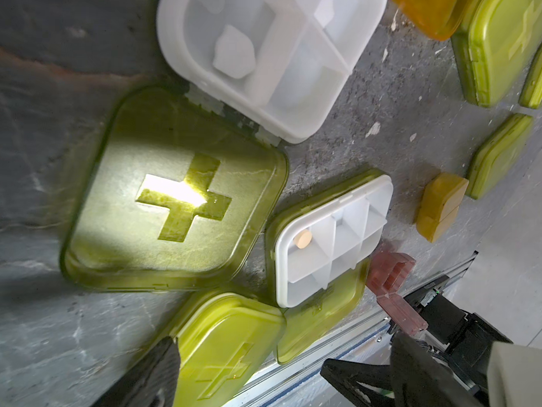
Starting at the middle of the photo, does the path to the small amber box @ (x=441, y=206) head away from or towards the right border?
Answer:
towards
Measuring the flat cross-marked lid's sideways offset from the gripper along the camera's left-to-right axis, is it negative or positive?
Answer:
negative
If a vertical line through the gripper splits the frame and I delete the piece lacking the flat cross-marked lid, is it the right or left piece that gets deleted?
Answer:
right
